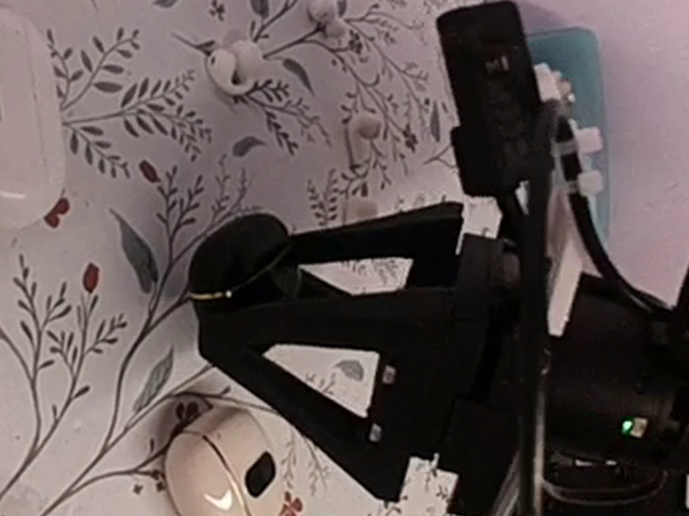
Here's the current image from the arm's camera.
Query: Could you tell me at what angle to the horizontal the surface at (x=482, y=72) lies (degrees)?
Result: 72 deg.
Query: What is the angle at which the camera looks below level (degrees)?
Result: 32 deg.
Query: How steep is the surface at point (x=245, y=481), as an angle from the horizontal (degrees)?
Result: 1 deg.
